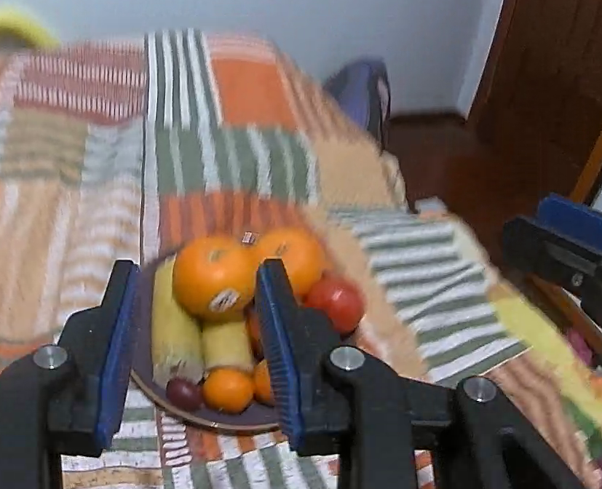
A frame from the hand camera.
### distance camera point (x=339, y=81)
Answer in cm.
Close to 154.9 cm.

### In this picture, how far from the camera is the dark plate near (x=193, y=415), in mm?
The dark plate near (x=193, y=415) sits about 289 mm away.

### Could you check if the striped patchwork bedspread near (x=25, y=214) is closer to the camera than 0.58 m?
Yes

